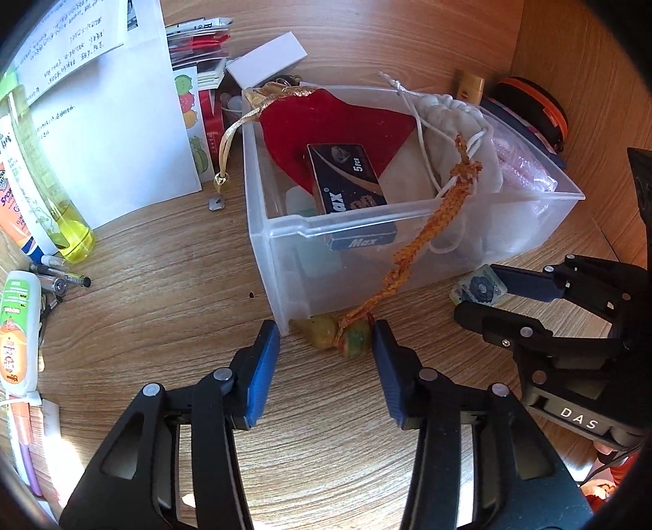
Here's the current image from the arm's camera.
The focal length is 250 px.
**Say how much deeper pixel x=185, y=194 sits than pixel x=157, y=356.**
Approximately 8.0 centimetres

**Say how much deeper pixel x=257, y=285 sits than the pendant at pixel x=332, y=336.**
Approximately 2.7 centimetres

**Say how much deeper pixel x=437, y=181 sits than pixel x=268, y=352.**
Approximately 2.4 centimetres

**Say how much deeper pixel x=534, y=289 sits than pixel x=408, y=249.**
Approximately 3.0 centimetres

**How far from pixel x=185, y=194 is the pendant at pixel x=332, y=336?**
Approximately 17.8 centimetres

